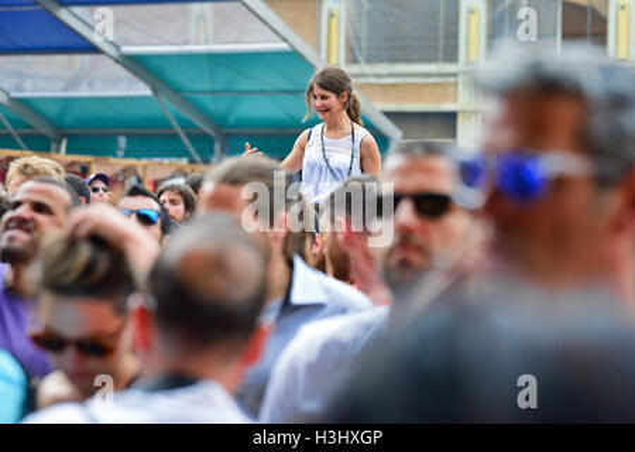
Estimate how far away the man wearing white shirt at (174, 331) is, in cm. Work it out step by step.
Edges: (22, 421), (253, 421)
Physical span ~ 32.5 cm
Span in the image = 253 - 22 = 231 px
Focal length ~ 2830 px
Depth = focal length * physical span / span in the image = 2830 * 32.5 / 231 = 398.2 cm
